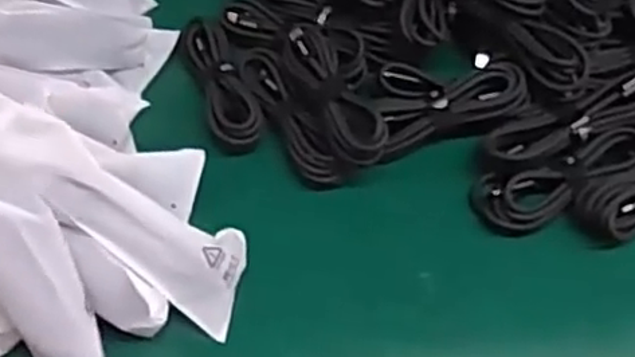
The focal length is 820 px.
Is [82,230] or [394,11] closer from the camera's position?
[82,230]

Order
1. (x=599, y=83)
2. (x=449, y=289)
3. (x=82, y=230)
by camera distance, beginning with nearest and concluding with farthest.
1. (x=82, y=230)
2. (x=449, y=289)
3. (x=599, y=83)

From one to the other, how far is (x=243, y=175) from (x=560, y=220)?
18.6cm

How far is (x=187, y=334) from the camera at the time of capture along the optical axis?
0.45 metres

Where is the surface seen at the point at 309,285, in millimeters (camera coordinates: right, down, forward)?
(-6, 59, 469)

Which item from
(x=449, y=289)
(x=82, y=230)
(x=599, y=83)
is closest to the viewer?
(x=82, y=230)

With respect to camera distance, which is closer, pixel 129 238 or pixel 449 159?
pixel 129 238

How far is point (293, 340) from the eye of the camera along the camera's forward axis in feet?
1.48

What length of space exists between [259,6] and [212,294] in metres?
0.22

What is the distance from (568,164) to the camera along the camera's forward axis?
0.50 m

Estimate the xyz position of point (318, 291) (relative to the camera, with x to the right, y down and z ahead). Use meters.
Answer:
(-0.001, 0.062, 0.467)

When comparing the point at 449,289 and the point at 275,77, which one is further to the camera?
the point at 275,77

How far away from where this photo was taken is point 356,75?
53.3 cm

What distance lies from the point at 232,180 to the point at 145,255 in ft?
0.30

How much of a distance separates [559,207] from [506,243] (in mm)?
37

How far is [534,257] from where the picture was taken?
479 mm

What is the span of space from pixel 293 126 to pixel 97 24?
14.1cm

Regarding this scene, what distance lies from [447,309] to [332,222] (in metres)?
0.08

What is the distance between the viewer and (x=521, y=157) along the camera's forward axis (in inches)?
19.62

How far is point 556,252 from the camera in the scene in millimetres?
482

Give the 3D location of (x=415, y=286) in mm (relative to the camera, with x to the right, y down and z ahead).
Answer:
(52, 58, 468)

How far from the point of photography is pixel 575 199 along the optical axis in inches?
19.22

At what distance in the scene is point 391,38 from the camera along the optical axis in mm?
544
